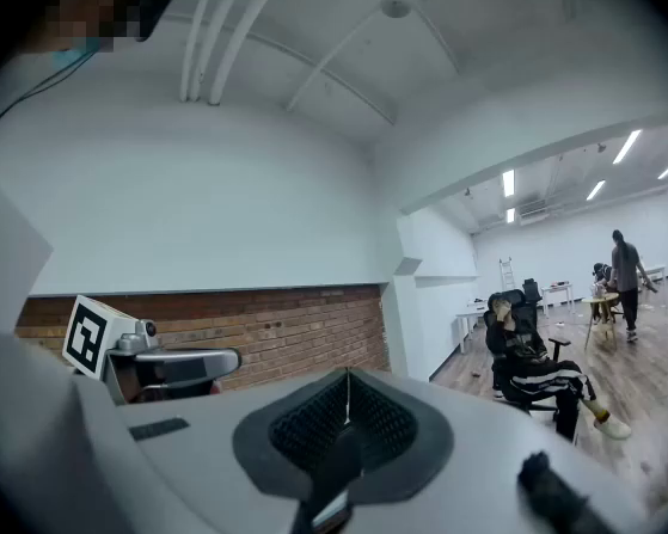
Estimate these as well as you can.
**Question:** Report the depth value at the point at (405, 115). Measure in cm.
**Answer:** 170.1 cm or so.

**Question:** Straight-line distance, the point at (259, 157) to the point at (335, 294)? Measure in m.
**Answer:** Roughly 1.247 m in a straight line.

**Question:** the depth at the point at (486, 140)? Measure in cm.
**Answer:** The depth is 109.7 cm.

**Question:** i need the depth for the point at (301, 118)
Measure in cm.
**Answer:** It's about 162.6 cm away.

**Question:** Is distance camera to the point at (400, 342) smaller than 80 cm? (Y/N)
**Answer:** N

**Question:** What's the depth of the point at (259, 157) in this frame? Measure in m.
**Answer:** Looks like 1.238 m.

